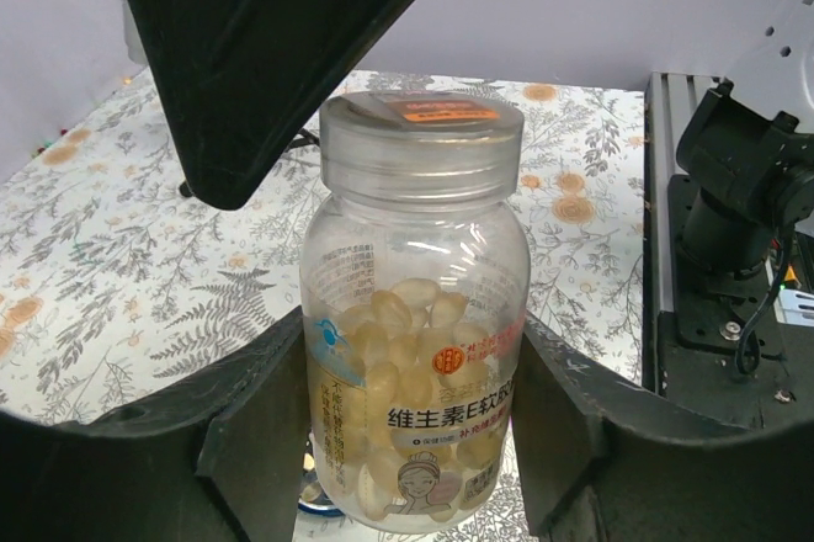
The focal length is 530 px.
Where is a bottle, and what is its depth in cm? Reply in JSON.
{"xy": [414, 253], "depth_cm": 9.7}
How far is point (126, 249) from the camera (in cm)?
51.8
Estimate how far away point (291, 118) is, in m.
0.12
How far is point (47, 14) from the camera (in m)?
0.66
